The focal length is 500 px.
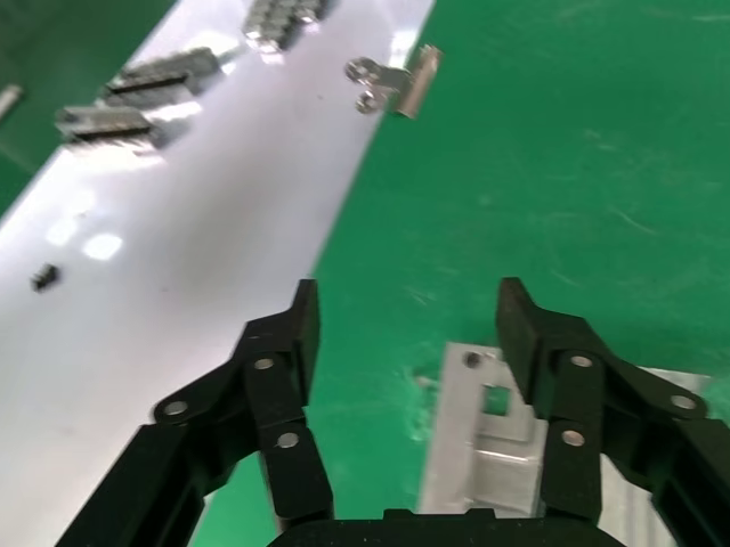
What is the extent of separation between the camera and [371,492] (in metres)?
0.225

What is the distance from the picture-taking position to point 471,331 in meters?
0.255

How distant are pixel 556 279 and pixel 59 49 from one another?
9.139 ft

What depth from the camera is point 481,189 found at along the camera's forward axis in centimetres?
30.0

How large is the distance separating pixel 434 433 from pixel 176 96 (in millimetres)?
532

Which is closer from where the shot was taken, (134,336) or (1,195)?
(134,336)

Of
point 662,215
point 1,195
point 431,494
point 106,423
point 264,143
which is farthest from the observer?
point 1,195

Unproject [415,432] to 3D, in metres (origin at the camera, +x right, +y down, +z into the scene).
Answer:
(0.024, 0.076, 0.235)

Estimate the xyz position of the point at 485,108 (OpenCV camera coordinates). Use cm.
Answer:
(8.2, -11.2, 33.6)

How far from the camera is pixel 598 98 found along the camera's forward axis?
0.318m

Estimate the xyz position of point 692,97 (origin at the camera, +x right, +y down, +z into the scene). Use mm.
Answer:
(203, -109, 302)

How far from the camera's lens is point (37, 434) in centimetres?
43.2

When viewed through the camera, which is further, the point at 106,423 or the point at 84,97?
the point at 84,97

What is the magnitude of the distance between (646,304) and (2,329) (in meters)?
0.570

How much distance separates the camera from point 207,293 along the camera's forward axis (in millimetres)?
452

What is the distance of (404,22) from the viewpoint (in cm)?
58.2

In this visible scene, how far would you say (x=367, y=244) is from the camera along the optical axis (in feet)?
0.978

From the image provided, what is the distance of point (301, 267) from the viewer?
0.437m

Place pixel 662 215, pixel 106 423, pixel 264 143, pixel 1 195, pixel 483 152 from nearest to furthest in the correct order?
1. pixel 662 215
2. pixel 483 152
3. pixel 106 423
4. pixel 264 143
5. pixel 1 195

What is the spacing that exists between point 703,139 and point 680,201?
49mm

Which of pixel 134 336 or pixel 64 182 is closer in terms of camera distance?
pixel 134 336

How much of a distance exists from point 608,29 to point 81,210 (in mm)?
539

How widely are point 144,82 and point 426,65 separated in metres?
0.397
